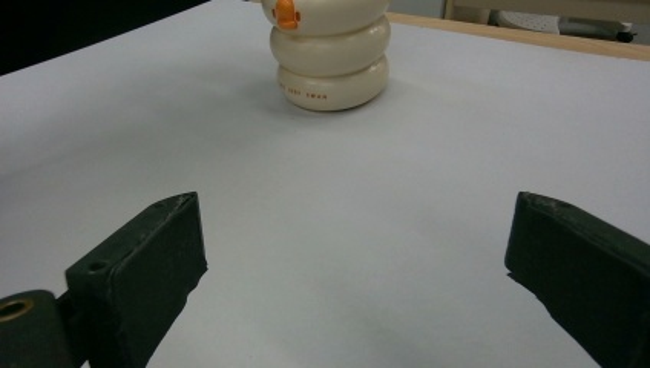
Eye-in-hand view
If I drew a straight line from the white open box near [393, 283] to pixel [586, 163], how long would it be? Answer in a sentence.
I don't see a white open box.

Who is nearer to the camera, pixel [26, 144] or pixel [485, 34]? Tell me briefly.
pixel [26, 144]

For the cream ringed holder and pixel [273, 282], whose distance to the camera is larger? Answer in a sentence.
The more distant is the cream ringed holder.

